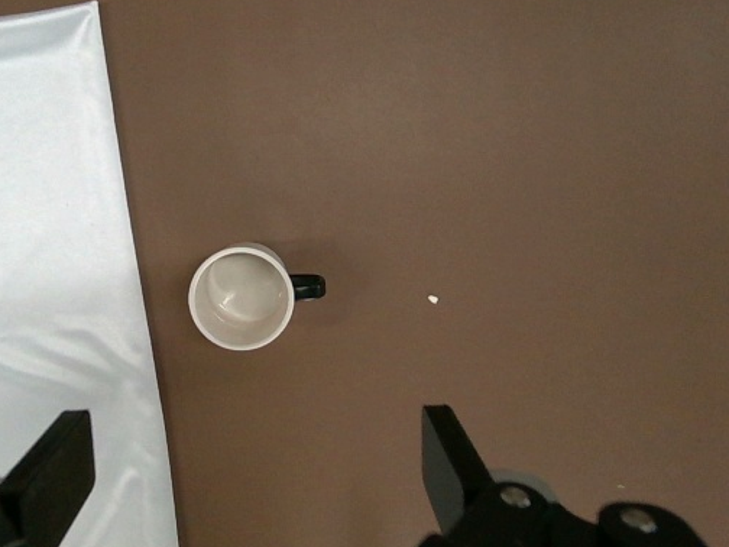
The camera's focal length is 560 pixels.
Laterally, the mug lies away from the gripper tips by 1.5 inches left.
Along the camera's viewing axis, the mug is 22.9 inches out.
